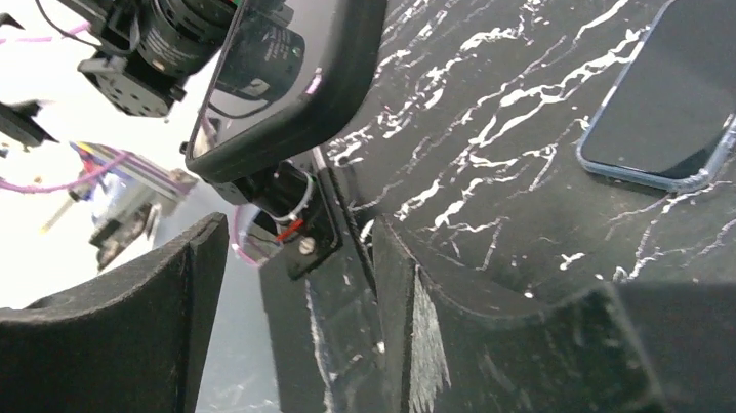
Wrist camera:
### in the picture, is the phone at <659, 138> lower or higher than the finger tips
higher

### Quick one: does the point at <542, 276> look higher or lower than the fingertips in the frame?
lower

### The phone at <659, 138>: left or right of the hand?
right

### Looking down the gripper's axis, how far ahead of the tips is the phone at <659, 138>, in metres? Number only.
0.104

